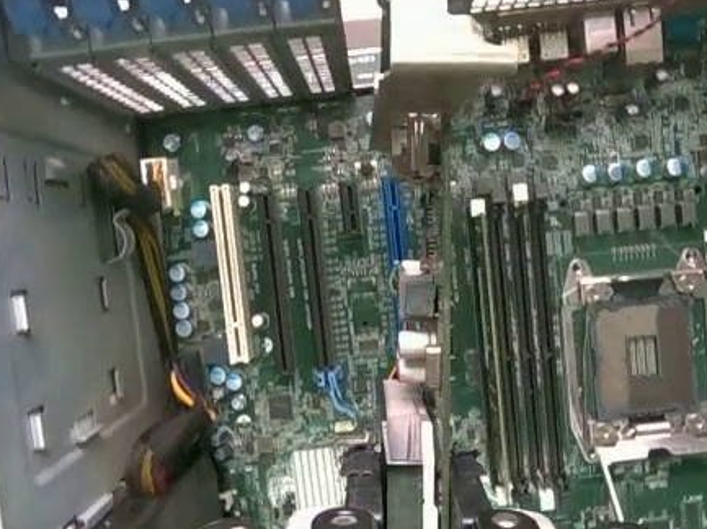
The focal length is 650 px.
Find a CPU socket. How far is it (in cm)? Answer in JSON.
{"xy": [640, 333], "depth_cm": 31.7}
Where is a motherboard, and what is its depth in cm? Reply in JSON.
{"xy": [611, 232], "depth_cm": 31.5}
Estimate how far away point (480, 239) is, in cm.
31.3
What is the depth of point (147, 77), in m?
0.245
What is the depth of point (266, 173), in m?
0.316
